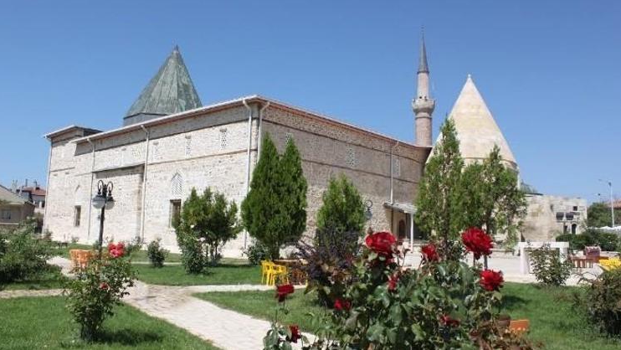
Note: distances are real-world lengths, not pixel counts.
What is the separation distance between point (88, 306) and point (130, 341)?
0.71 metres

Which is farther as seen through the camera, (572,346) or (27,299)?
(27,299)

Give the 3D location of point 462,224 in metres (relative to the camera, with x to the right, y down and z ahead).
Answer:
(2.90, 0.95, 9.82)

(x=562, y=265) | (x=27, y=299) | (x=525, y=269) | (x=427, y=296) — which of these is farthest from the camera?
(x=525, y=269)

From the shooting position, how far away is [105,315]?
19.2 feet

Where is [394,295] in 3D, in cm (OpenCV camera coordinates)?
(39, 56, 238)

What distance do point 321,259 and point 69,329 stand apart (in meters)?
4.29

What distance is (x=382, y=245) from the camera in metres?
2.44

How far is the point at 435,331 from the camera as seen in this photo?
250 centimetres

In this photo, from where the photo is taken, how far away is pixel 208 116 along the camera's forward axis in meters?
21.6

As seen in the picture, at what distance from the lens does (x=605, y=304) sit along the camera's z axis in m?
6.37

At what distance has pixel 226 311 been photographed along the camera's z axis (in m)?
8.10

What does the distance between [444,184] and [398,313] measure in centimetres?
888

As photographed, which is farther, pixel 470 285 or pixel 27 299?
pixel 27 299

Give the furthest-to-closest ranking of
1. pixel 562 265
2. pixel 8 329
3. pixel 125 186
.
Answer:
1. pixel 125 186
2. pixel 562 265
3. pixel 8 329

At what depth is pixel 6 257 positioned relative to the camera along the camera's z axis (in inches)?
385

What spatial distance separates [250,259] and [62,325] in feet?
31.5

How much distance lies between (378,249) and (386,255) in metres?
0.06

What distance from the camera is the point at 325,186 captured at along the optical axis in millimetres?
22655

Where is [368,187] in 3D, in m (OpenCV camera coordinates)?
(2.84, 0.63, 25.10)

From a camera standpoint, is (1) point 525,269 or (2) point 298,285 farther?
(1) point 525,269

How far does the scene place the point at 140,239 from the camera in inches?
837

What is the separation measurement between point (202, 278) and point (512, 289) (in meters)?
6.91
